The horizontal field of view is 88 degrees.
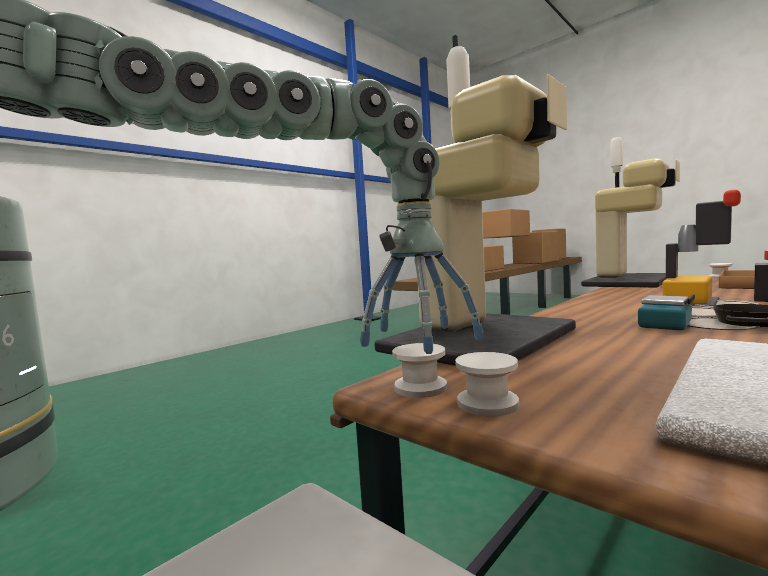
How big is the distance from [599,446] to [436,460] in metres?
1.58

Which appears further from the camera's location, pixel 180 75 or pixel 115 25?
pixel 115 25

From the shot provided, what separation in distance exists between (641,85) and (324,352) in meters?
6.29

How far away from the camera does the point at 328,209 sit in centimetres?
579.5

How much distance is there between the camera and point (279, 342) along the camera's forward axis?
4747 mm

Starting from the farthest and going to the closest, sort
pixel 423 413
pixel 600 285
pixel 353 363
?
pixel 353 363 > pixel 600 285 > pixel 423 413

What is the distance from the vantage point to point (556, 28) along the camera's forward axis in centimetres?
658.5

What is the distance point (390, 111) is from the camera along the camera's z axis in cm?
61.0

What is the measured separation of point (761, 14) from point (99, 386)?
876.3 cm

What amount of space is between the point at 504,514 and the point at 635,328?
90.1cm

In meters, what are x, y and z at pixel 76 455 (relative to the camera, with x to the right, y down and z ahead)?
(-1.681, 0.916, 2.190)

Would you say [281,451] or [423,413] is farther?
[281,451]

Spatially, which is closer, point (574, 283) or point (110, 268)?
point (110, 268)

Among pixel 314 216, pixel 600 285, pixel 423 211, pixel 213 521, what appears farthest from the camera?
pixel 314 216

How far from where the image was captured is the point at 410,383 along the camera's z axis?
664mm

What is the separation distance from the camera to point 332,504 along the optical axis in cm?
43.4

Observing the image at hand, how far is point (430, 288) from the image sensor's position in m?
0.98

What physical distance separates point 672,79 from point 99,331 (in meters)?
8.06

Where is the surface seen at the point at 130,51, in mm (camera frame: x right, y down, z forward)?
(-290, -270, 458)

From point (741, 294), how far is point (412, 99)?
6.67m

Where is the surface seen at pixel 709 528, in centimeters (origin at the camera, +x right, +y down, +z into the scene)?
(28.6, 21.1, 35.2)

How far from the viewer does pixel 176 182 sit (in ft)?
14.03

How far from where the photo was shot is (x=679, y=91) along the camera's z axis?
231.26 inches
